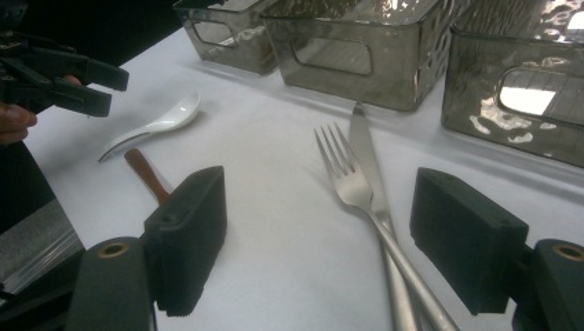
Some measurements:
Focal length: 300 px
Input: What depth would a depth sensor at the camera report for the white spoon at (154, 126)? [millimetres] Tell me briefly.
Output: 326 mm from the camera.
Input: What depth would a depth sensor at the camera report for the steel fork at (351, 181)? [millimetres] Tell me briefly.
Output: 211 mm from the camera.
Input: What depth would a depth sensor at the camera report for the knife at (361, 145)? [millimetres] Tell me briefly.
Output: 235 mm from the camera.
